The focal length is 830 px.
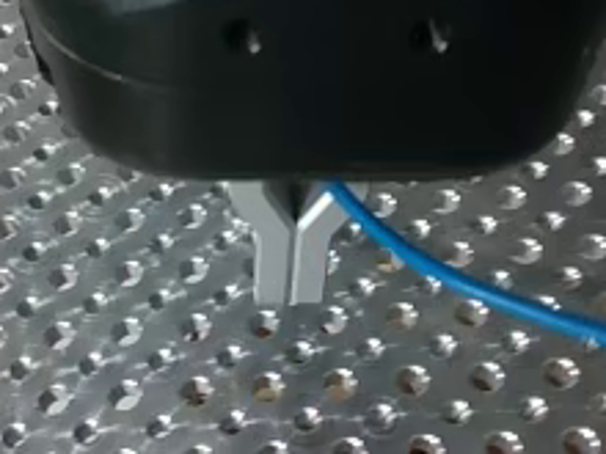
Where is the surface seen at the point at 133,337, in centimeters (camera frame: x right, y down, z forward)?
(-5.0, 3.2, 24.1)

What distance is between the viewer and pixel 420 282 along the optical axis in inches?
9.94

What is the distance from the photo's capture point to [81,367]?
0.770 feet

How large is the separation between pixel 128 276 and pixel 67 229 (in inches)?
1.17

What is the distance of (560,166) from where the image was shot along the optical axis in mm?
277

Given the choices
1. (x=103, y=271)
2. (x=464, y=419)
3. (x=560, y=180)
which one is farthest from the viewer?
(x=560, y=180)

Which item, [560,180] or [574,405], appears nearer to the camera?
[574,405]

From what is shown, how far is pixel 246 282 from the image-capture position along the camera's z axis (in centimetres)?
25.1

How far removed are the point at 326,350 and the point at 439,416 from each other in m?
0.04

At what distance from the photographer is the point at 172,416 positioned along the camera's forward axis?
0.747 ft

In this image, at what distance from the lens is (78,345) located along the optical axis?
23.9 cm

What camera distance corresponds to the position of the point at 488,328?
0.24 metres

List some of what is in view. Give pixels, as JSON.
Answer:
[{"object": "cable", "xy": [521, 304]}]

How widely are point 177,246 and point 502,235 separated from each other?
0.328 ft

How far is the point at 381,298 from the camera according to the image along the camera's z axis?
24.9 centimetres

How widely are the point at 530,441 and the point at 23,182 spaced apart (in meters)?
0.17

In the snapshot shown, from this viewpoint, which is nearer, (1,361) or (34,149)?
(1,361)

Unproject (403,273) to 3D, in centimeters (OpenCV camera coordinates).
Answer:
(3.0, 1.4, 25.4)
